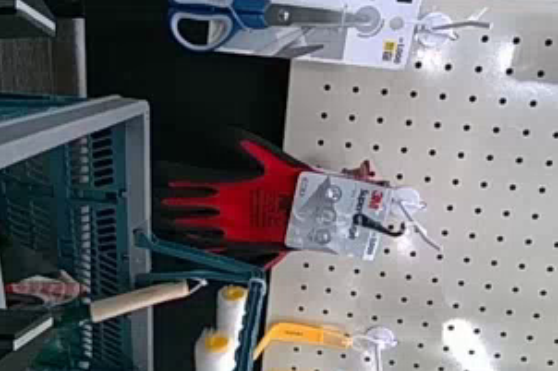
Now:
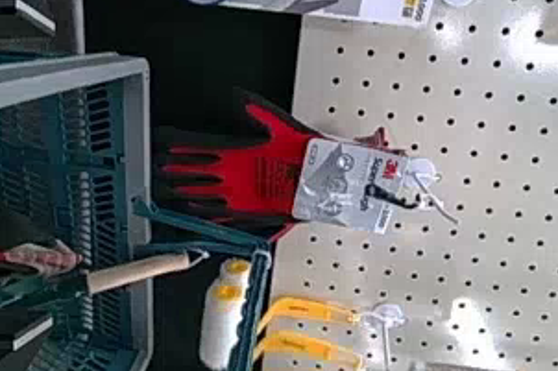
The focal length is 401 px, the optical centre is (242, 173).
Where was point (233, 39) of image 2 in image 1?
[227, 77]
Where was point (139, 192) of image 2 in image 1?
[140, 225]
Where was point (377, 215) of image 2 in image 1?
[365, 242]
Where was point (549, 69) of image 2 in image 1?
[520, 103]
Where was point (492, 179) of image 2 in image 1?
[473, 206]
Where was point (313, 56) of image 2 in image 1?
[302, 93]
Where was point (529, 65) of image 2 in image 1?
[502, 100]
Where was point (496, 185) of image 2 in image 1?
[477, 211]
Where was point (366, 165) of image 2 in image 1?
[353, 196]
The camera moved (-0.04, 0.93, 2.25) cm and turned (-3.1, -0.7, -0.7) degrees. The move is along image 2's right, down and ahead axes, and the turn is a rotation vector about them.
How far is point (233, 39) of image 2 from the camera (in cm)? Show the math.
In image 1: (227, 77)
Lens distortion: small
With the camera's turn undone = (227, 77) rotated by (3.1, 0.7, 0.7) degrees = (233, 54)
Disparity in y = 54 - 39 = 15 px
Pixels from centre = 54 - 173 = -119 px
Depth = (focal length × move down - pixels from centre × move ahead) / disparity = (401 × 0.93 - (-119) × 2.25) / 15 = (372.93 - (-267.75)) / 15 = 640.68 / 15 = 42.7 cm
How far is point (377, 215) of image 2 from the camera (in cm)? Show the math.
In image 1: (365, 242)
Lens distortion: small
With the camera's turn undone = (365, 242) rotated by (3.1, 0.7, 0.7) degrees = (369, 222)
Disparity in x = 369 - 377 = -8 px, too small to triangulate
Depth by eye ≈ 35.4 cm
